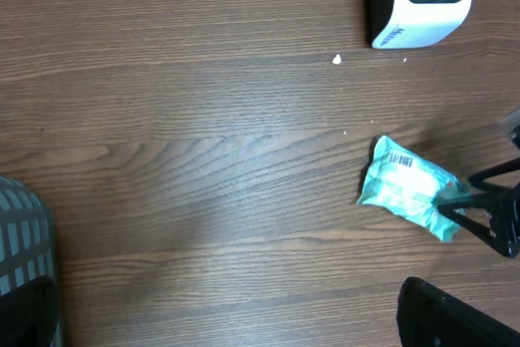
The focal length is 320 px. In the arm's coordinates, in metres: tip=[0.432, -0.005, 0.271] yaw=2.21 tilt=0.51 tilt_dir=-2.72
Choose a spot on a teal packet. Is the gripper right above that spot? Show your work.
Teal packet: pixel (406, 180)
Spot straight below the gripper: (194, 218)
Error right in the picture ≈ 0.243 m
Error up in the picture ≈ 0.046 m
Picture right, in the arm's axes = (cos(yaw), sin(yaw)) = (cos(2.21), sin(2.21)) = (-0.597, 0.803)
Picture up, in the arm's axes = (-sin(yaw), cos(yaw)) = (-0.803, -0.597)
Move = error right × picture right + error up × picture up = 0.243 × (-0.597, 0.803) + 0.046 × (-0.803, -0.597) = (-0.182, 0.168) m
Target = tip + move = (0.432, -0.005) + (-0.182, 0.168) = (0.250, 0.163) m
Distance to move = √((-0.182)² + 0.168²) = 0.248 m
Lined up (within 0.02 m)? 0.248 ≥ 0.02, so no
